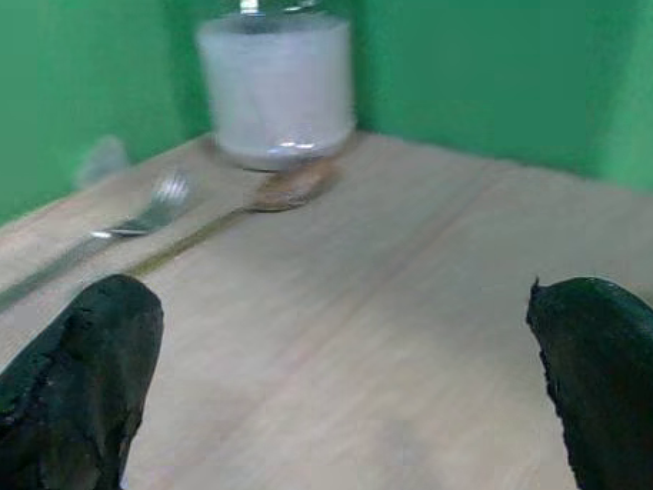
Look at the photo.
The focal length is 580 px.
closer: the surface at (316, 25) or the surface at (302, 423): surface at (302, 423)
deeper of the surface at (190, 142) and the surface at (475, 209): surface at (190, 142)
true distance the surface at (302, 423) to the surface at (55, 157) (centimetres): 28
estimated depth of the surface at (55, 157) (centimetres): 40
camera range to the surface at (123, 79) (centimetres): 42
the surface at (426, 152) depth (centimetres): 44
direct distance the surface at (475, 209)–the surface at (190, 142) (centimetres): 23
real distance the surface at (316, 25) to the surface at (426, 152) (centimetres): 12
